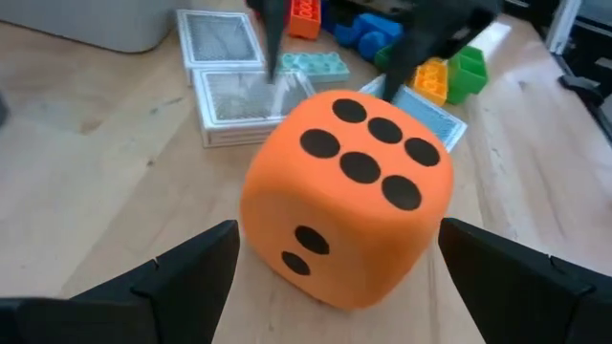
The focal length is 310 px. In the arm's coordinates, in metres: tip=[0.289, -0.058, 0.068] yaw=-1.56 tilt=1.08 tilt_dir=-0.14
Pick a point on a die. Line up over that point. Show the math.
Die: at (349, 195)
Spot straight below the gripper: (337, 229)
Error right in the picture ≈ 0.001 m
Error up in the picture ≈ 0.008 m
Picture right, in the arm's axes = (cos(yaw), sin(yaw)) = (cos(-1.56), sin(-1.56)) = (0.011, -1.000)
Picture up, in the arm's axes = (-sin(yaw), cos(yaw)) = (1.000, 0.011)
Move = error right × picture right + error up × picture up = 0.001 × (0.011, -1.000) + 0.008 × (1.000, 0.011) = (0.008, -0.001) m
New position = tip + move = (0.289, -0.058) + (0.008, -0.001) = (0.297, -0.059) m
Distance to move = √(0.008² + (-0.001)²) = 0.008 m
Lined up before moving (within 0.02 m)? 0.008 < 0.02, so yes
